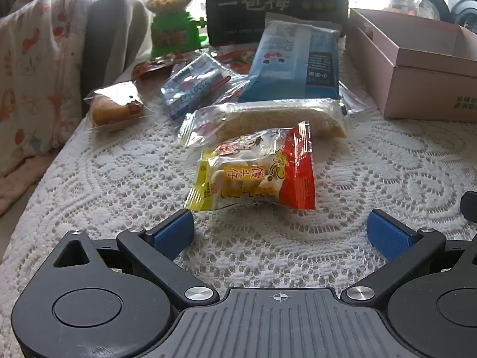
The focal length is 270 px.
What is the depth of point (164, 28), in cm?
36.2
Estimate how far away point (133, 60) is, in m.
0.378
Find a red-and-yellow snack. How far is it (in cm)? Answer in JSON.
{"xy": [257, 179], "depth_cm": 15.6}
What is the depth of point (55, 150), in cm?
30.1
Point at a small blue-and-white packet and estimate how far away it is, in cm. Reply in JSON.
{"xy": [194, 85], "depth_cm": 24.8}
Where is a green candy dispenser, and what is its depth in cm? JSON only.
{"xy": [172, 19], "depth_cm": 36.0}
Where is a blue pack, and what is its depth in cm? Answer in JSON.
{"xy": [291, 63], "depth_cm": 25.3}
